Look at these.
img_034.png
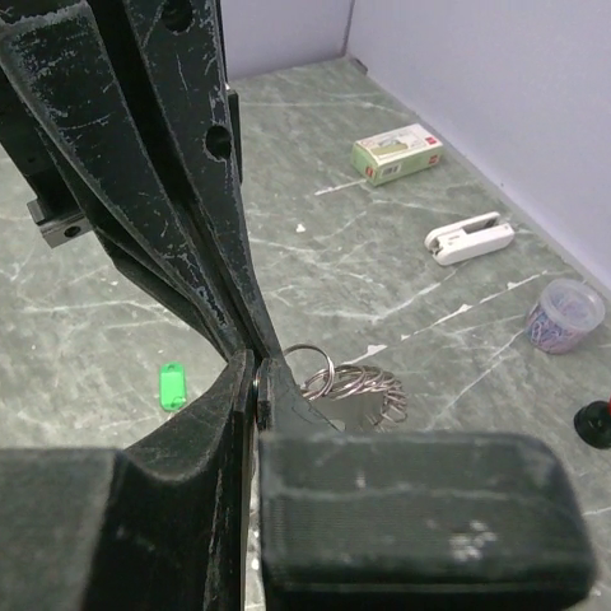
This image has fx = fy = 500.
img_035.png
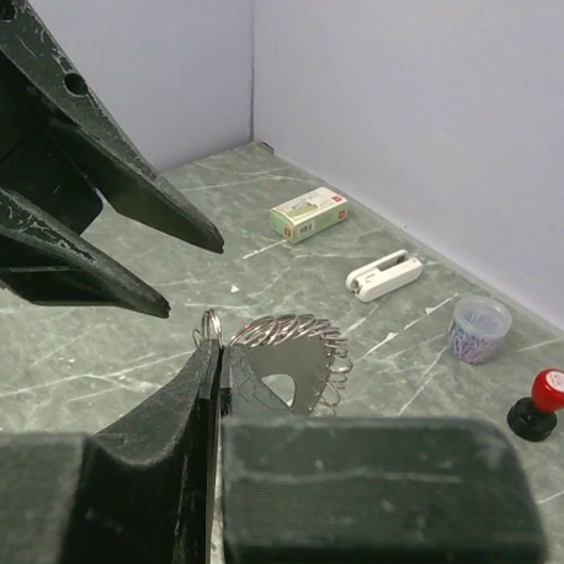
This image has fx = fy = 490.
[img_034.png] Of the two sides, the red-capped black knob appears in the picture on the right.
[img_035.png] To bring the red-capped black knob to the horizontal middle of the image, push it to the left.
